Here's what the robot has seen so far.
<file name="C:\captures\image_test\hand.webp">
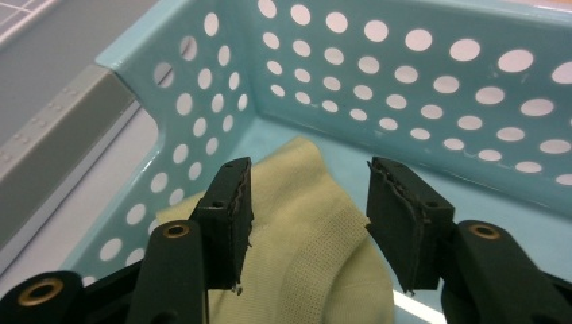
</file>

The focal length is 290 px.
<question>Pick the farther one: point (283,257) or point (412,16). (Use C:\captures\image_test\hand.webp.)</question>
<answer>Point (283,257) is further.</answer>
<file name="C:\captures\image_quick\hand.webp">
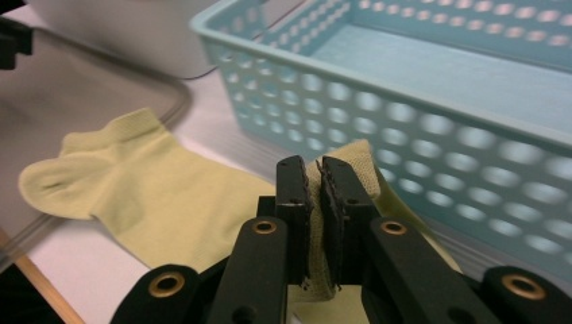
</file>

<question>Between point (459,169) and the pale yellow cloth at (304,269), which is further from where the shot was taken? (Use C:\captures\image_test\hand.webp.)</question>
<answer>The farther one is point (459,169).</answer>
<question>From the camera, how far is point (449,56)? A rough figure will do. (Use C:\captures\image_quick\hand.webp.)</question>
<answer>Close to 265mm.</answer>
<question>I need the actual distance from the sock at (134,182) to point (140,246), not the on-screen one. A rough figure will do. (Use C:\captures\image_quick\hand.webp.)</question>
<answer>Around 49mm, point to point.</answer>
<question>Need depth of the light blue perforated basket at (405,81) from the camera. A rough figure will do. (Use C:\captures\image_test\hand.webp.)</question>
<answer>Estimated at 117mm.</answer>
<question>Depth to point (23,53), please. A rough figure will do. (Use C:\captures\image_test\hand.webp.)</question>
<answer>I'd estimate 118mm.</answer>
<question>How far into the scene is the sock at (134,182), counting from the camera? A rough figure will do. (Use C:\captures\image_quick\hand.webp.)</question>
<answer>200mm or so.</answer>
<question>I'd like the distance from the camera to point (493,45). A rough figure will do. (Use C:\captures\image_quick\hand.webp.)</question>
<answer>Its depth is about 255mm.</answer>
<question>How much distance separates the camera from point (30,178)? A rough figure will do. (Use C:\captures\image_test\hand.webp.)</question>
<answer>78mm, roughly.</answer>
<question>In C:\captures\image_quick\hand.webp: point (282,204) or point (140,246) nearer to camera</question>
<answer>Point (282,204) is closer to the camera.</answer>
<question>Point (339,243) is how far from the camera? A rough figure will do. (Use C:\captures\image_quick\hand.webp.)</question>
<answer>The camera is 77mm from point (339,243).</answer>
